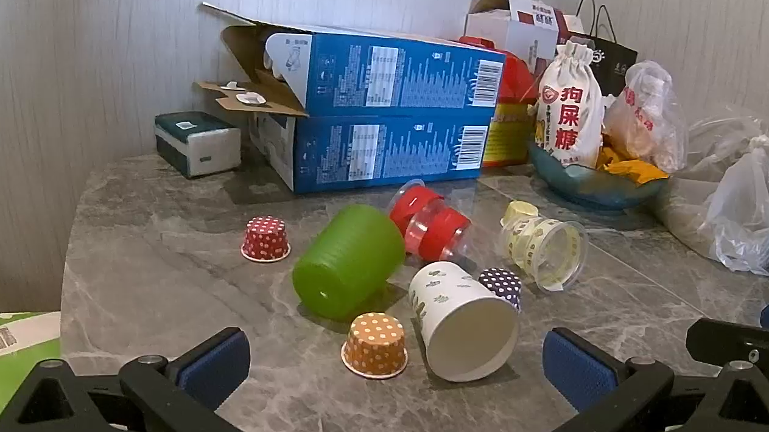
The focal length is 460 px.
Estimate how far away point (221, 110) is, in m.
0.699
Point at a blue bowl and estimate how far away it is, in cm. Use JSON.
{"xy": [595, 185], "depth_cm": 61.6}
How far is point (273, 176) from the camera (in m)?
0.630
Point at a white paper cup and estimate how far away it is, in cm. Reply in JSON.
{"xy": [458, 322], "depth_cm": 29.5}
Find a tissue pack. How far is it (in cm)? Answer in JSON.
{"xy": [198, 143], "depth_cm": 57.5}
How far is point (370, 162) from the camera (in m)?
0.613
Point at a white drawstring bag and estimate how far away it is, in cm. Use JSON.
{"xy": [568, 115], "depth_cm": 62.0}
